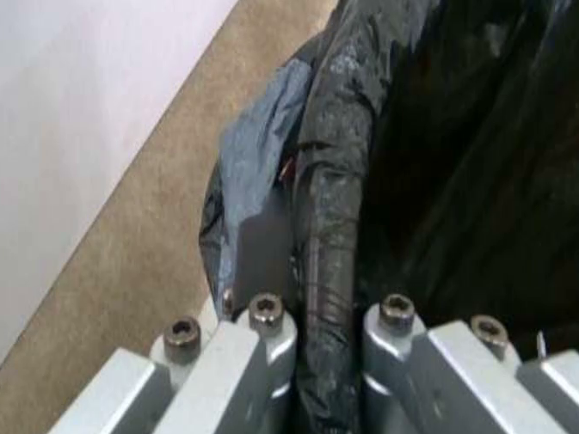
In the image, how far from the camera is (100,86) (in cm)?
41.3

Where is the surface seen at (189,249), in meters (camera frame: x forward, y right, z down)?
(0.545, -0.131, 0.032)

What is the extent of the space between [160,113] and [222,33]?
0.191 m

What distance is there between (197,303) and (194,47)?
310 millimetres

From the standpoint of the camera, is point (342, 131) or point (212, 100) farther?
point (212, 100)

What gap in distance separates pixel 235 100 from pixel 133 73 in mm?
219

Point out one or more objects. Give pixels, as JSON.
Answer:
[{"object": "black bag", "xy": [508, 126]}]

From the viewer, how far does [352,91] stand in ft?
0.406

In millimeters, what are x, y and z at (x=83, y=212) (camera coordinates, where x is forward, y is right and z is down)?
(475, -241, -4)

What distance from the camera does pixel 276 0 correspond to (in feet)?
2.666

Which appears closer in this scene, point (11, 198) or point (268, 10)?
point (11, 198)

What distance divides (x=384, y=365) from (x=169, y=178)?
0.519 meters

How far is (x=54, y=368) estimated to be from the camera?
0.434 meters

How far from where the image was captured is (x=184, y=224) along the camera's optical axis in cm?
56.3

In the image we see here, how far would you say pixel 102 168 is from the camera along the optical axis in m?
0.485

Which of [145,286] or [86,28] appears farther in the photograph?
[145,286]

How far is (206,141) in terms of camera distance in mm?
630

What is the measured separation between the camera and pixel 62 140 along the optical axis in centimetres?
38.1
